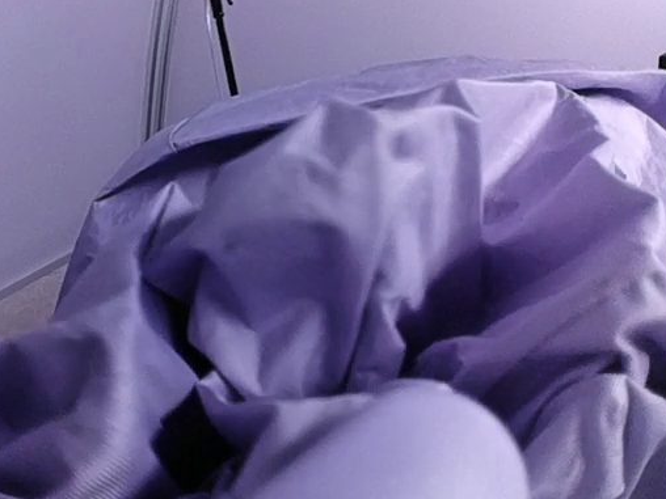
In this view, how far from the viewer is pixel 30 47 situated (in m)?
0.476

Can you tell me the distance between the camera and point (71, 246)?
0.684 meters

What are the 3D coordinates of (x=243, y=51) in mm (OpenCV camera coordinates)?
(-145, -326, 705)

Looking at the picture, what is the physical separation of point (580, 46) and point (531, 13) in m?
0.083

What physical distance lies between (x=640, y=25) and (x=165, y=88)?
789 mm

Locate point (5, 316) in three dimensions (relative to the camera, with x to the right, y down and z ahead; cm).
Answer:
(-42.2, 8.8, 49.1)

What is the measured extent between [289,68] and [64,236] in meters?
0.452

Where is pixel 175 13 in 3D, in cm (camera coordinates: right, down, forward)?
(-27.2, -41.5, 70.7)

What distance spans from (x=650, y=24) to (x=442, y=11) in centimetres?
31.4

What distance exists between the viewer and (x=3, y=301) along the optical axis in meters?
0.514

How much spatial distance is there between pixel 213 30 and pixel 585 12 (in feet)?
1.931

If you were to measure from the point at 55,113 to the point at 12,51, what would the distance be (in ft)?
0.413

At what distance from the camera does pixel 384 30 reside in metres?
0.628

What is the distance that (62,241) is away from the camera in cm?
66.0

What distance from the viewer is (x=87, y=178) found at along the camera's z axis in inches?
26.54

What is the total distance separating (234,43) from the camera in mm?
703

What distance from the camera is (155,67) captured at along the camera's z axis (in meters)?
0.738

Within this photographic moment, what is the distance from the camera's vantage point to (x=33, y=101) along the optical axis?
51.6 cm
